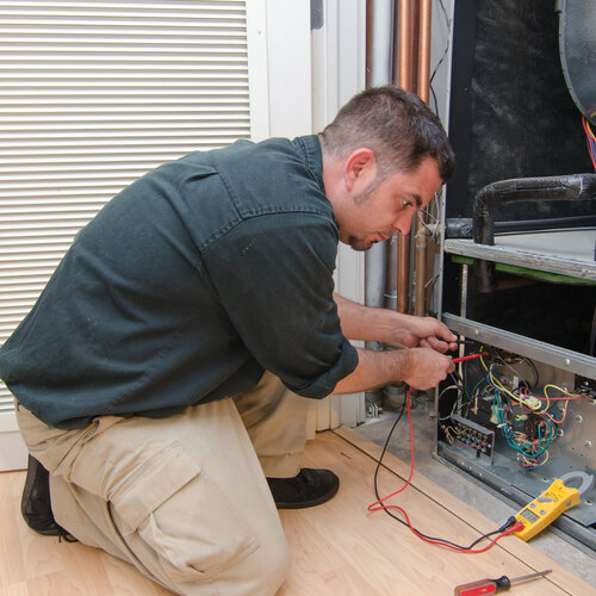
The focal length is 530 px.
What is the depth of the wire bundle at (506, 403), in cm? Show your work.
Edges: (452, 378), (563, 435)
True size: about 31.0 cm
Size in pixels = sqrt((563 - 452)^2 + (435 - 378)^2) = 125 px
Distance from the camera = focal length * true size / size in pixels = 530 * 31.0 / 125 = 131.4 cm
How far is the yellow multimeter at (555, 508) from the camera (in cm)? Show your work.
Edges: (513, 533), (593, 475)
True size: about 21.5 cm
Size in pixels = sqrt((593 - 513)^2 + (533 - 475)^2) = 99 px
Distance from the camera = focal length * true size / size in pixels = 530 * 21.5 / 99 = 115.1 cm
